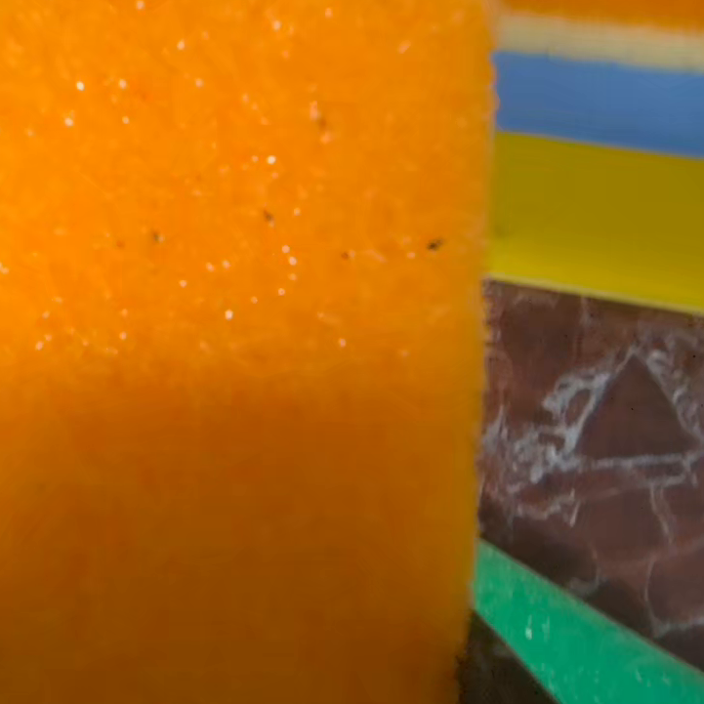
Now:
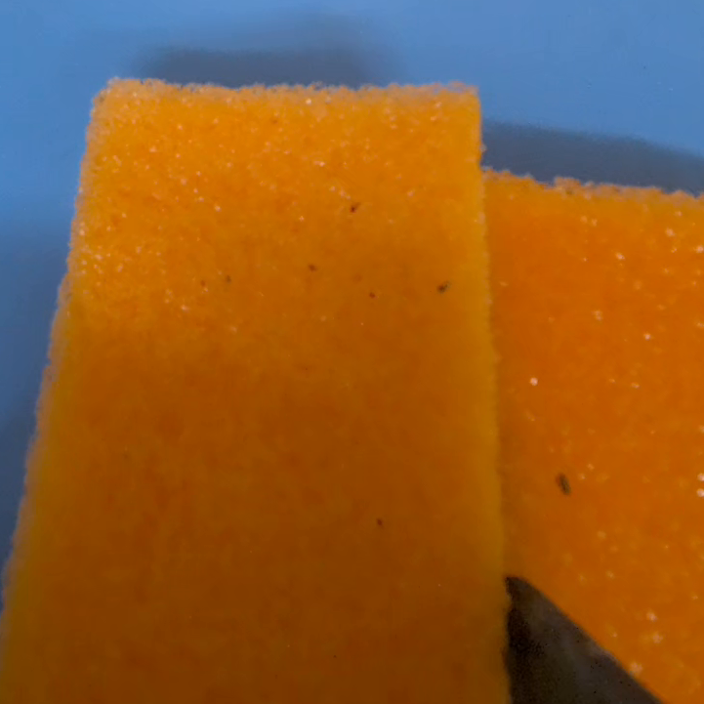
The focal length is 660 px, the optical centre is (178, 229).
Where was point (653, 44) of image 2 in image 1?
out of view
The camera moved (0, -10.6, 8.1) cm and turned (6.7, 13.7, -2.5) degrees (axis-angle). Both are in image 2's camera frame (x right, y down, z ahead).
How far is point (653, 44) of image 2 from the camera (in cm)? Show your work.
Same point in image 1: out of view, so can't triangulate
Depth ≈ 17.6 cm
